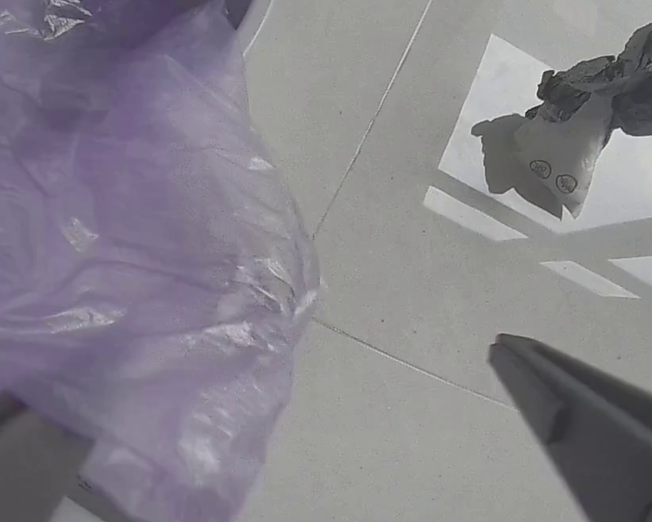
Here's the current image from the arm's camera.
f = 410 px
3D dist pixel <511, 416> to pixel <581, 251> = 192 mm
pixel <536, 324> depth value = 423 mm
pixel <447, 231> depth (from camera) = 412 mm
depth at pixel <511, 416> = 420 mm
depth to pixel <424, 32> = 410 mm
